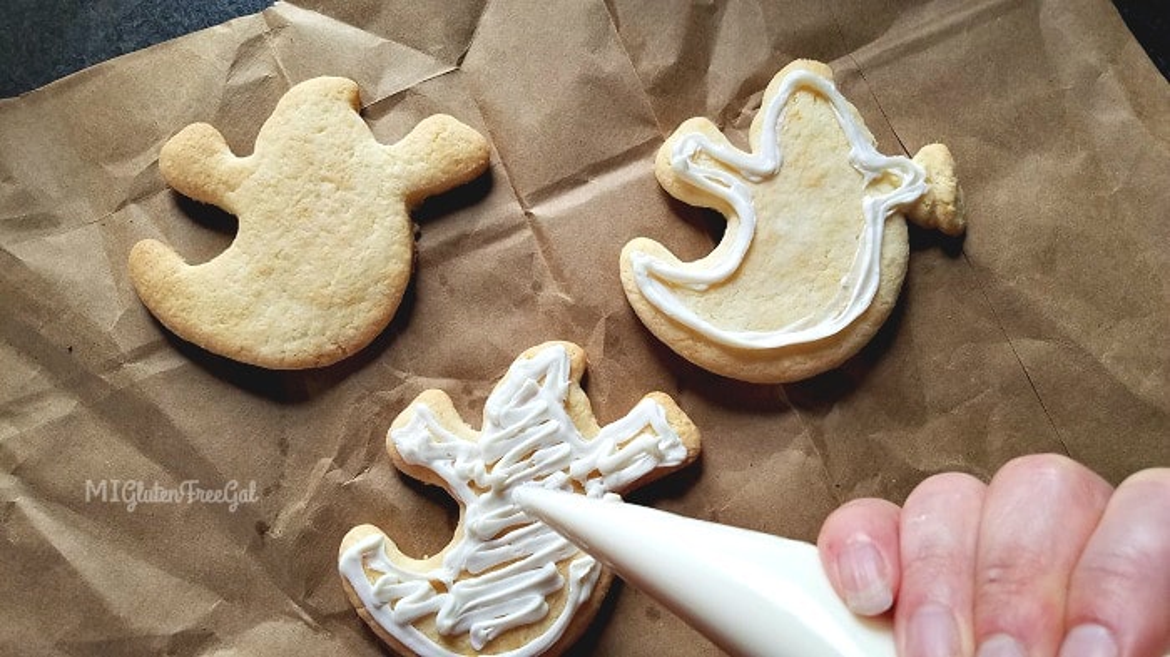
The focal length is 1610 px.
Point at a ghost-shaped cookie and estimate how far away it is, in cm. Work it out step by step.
Location: (303, 228)
Edge pixels: (169, 328), (450, 117)
Apparent size = √((450 − 169)² + (328 − 117)²) = 351 px
Physical size ≈ 8.0 cm
Depth = focal length × physical size ÷ apparent size = 1610 × 8.0 ÷ 351 = 36.7 cm
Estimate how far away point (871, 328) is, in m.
0.37
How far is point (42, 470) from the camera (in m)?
0.36
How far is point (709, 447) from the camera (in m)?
0.37
